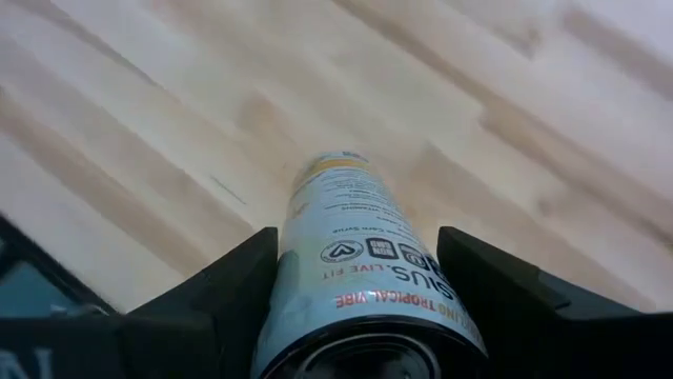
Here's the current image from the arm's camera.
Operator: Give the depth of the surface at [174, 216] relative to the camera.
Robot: 28.9 cm
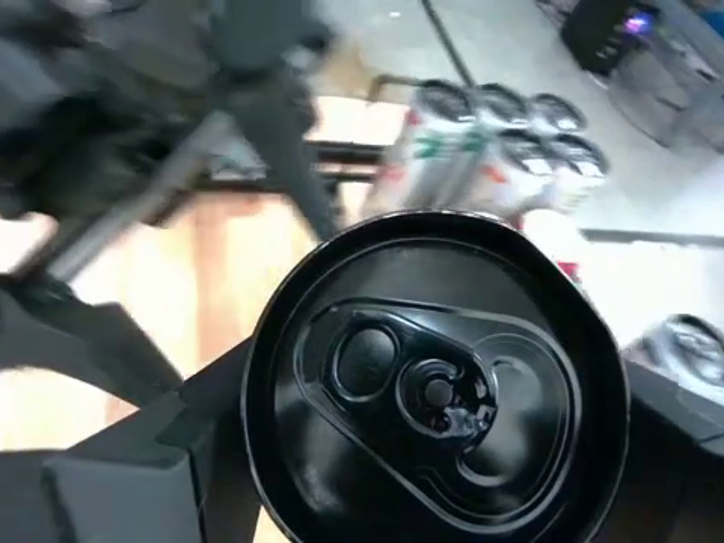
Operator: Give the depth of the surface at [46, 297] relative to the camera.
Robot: 17.9 cm
